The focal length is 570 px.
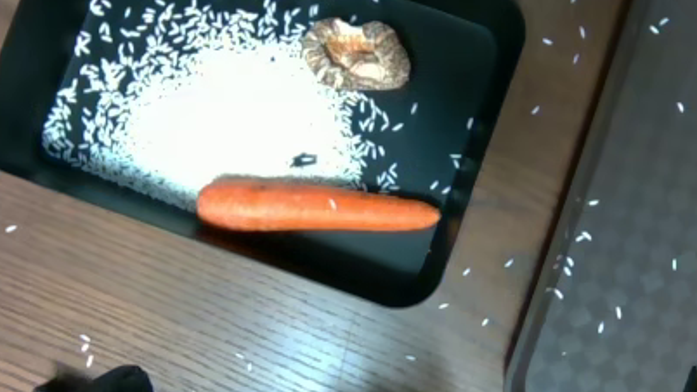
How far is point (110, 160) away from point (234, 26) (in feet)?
0.369

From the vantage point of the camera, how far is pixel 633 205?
0.325m

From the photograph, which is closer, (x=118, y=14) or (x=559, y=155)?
(x=559, y=155)

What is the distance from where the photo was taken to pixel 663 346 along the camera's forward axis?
321mm

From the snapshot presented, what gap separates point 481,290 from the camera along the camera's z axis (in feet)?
1.104

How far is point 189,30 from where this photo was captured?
36.3 cm

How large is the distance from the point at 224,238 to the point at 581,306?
0.221 metres

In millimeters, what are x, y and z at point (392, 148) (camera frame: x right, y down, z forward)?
(28, -29, 345)

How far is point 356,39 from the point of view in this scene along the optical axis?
33.6cm

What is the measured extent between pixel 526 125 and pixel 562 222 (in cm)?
6.3

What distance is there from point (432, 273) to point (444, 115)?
0.097 metres

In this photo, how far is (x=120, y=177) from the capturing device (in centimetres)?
36.6

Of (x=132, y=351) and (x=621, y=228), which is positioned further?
(x=132, y=351)

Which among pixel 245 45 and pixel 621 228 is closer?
pixel 621 228

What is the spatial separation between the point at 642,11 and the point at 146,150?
0.318m

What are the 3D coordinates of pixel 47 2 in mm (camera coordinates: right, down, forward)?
(-176, -114, 356)

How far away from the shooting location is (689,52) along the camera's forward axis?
0.322 meters

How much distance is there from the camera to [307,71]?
352mm

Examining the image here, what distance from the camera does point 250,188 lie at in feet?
1.096

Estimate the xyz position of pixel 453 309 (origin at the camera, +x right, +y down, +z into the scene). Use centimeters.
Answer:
(6.4, 6.9, 33.8)

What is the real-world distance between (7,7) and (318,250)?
24.6 cm
